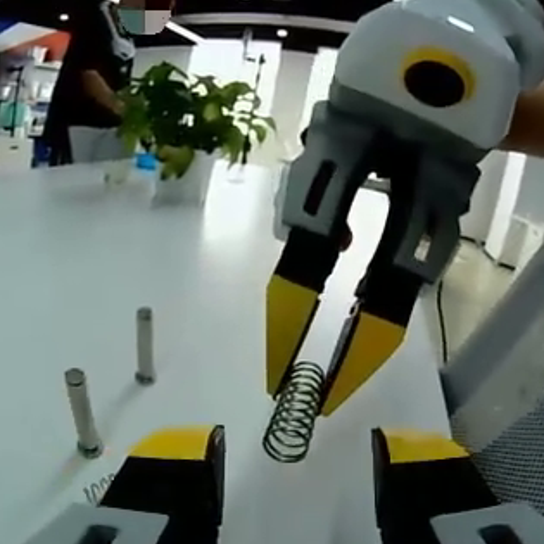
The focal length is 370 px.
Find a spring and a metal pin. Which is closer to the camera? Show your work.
Spring: pixel (299, 398), depth ≈ 13.5 cm
Metal pin: pixel (88, 444), depth ≈ 17.0 cm
Compare the depths: 13.5 < 17.0
Answer: spring
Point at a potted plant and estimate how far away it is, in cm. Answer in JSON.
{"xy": [189, 120], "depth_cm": 71.2}
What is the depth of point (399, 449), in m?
0.090
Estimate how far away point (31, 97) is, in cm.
322.7
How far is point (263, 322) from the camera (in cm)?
36.8
